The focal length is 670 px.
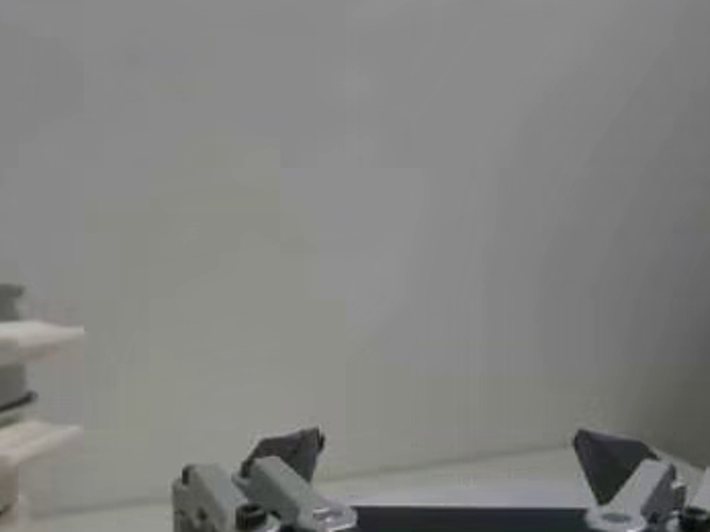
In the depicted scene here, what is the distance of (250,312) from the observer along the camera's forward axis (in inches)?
28.76

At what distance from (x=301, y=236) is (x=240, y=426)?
21.4 centimetres

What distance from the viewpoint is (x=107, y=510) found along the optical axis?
707 millimetres

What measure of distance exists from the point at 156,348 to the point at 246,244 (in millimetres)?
144

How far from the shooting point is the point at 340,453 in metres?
0.73

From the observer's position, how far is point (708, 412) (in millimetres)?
764

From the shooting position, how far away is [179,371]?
72.5 cm

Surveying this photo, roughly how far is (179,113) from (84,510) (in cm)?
42.4

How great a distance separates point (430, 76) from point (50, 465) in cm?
57.7

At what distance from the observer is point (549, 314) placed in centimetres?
75.3

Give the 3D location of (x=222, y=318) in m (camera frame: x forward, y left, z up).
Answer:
(0.729, 0.139, -0.056)

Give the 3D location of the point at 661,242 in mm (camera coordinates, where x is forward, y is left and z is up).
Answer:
(764, -365, 28)

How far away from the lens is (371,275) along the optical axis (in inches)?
29.13

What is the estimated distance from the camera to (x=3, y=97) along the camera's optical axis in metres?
0.72

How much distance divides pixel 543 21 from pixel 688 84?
193 millimetres

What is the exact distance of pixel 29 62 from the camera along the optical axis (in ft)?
2.36

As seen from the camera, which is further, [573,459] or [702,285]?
[702,285]

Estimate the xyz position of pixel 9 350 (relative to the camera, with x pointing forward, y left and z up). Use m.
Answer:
(0.368, 0.181, -0.045)

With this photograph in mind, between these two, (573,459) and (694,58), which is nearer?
(573,459)

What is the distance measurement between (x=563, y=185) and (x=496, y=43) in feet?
0.58
